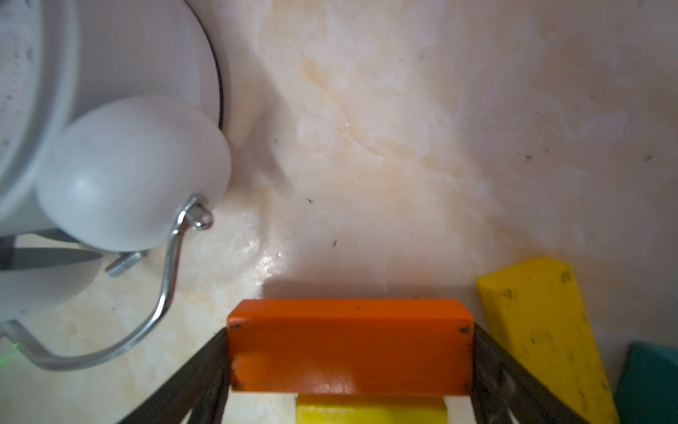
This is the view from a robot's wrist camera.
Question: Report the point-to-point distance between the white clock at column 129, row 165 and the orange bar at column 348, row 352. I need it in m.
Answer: 0.084

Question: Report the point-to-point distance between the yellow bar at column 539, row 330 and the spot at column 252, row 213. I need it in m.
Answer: 0.122

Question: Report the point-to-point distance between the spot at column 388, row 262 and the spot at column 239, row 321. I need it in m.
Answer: 0.063

